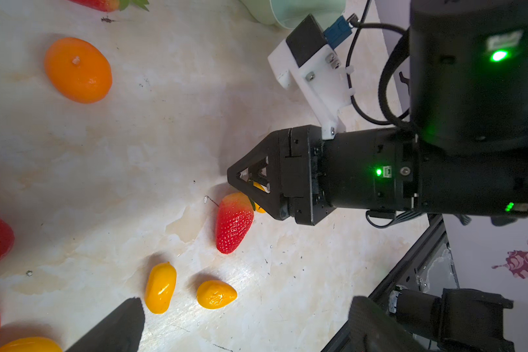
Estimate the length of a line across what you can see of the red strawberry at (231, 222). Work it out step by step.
Actual size ≈ 3.4 cm
Edge pixels: (216, 219), (249, 226)
Apparent size = √((249 − 216)² + (226 − 219)²) = 34 px
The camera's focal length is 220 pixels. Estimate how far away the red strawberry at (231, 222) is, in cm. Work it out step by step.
Distance = focal length × actual size ÷ apparent size = 220 × 3.4 ÷ 34 = 22.0 cm
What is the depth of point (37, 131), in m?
0.167
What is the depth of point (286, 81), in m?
0.185
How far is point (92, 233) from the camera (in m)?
0.178
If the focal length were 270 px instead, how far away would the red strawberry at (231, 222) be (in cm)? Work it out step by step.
Distance = focal length × actual size ÷ apparent size = 270 × 3.4 ÷ 34 = 27.0 cm
